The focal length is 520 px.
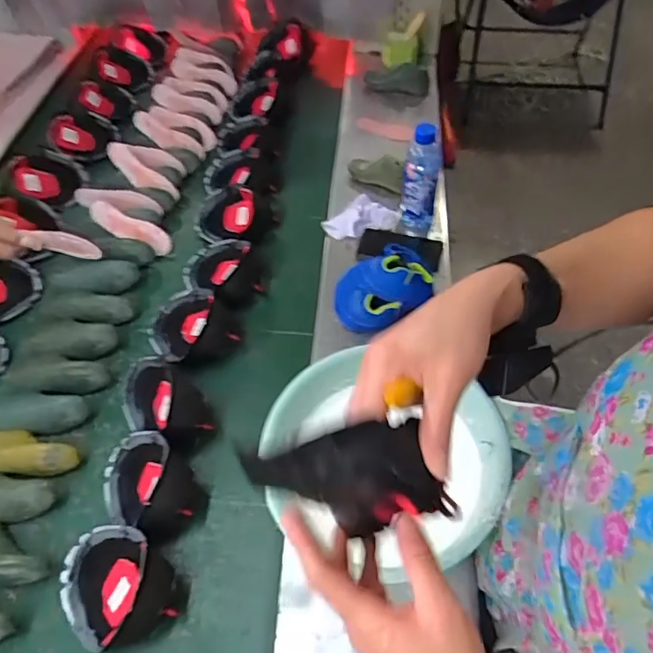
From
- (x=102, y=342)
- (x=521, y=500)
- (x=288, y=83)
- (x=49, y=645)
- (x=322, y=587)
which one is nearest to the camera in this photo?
(x=322, y=587)

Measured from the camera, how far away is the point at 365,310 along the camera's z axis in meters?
0.890

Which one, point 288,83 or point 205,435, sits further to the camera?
point 288,83

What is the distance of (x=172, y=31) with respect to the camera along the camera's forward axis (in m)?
1.438

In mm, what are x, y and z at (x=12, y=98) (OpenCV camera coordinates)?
(-789, -578, 1388)

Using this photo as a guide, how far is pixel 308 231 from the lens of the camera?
1.123m

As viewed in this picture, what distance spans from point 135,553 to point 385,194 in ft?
2.676

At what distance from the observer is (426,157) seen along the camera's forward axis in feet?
3.104

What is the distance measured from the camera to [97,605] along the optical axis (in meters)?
0.689

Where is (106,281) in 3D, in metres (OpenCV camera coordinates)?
(-0.402, -0.084, 0.997)

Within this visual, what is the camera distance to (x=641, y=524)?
22.1 centimetres

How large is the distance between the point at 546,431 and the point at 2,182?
3.774ft

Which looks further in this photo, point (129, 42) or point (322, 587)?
point (129, 42)

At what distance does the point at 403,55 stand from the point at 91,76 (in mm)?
793

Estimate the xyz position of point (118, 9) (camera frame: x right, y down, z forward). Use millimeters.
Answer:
(-538, -827, 1411)

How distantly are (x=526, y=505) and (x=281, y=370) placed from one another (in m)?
0.486

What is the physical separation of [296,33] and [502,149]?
124.0 cm

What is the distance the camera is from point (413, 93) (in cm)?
134.7

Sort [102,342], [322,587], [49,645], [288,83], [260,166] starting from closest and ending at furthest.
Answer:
1. [322,587]
2. [49,645]
3. [102,342]
4. [260,166]
5. [288,83]

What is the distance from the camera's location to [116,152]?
1149 millimetres

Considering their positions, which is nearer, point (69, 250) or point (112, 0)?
point (69, 250)

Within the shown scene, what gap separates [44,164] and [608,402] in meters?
1.216

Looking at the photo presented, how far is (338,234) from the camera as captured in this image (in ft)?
3.441
